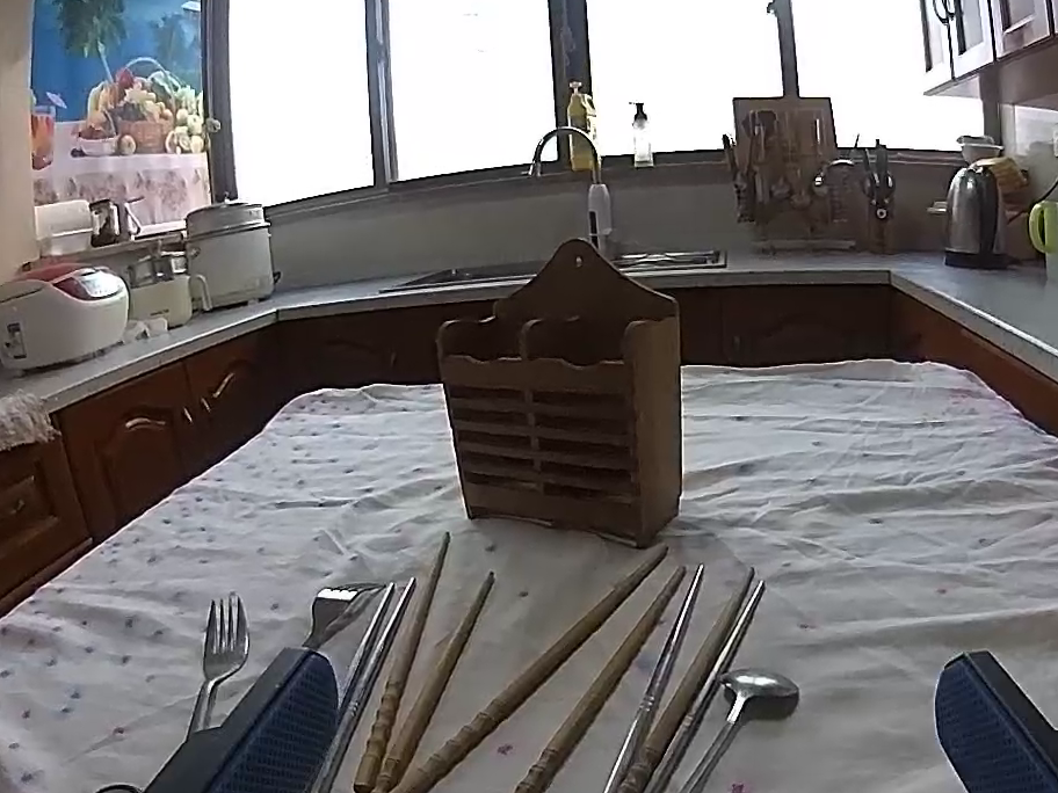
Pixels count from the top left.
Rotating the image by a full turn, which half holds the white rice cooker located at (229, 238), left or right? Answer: Left.
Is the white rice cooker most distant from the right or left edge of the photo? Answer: Right.
